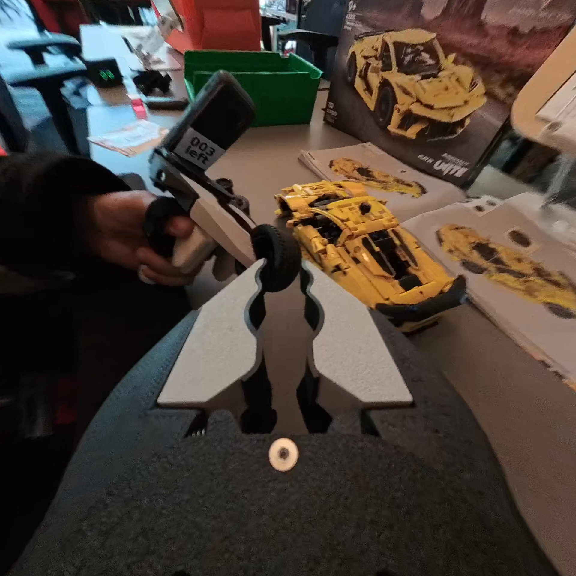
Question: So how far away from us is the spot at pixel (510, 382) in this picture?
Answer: The distance from the camera to the spot at pixel (510, 382) is 234 millimetres.

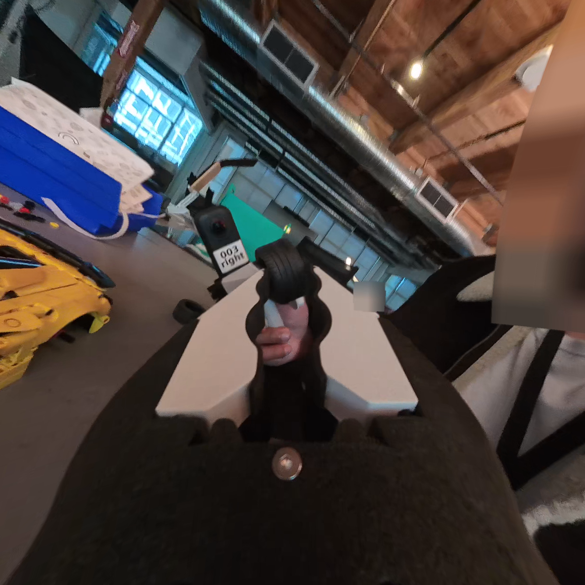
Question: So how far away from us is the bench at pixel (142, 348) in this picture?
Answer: The distance from the camera to the bench at pixel (142, 348) is 250 millimetres.

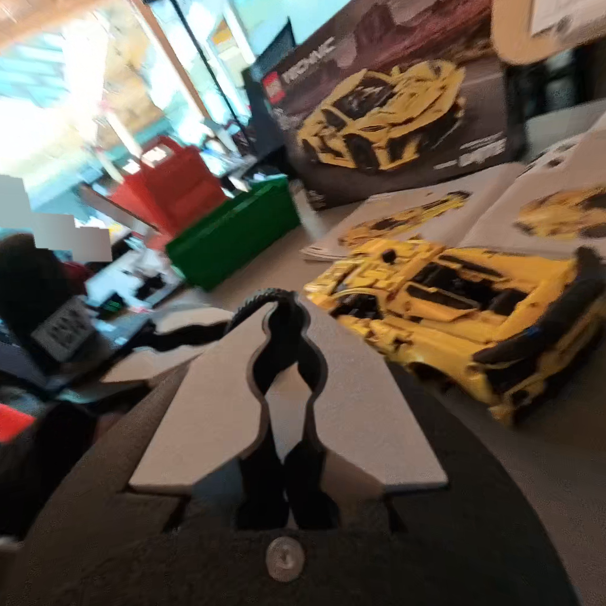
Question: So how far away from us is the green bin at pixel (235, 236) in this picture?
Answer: The distance from the camera to the green bin at pixel (235, 236) is 667 millimetres.

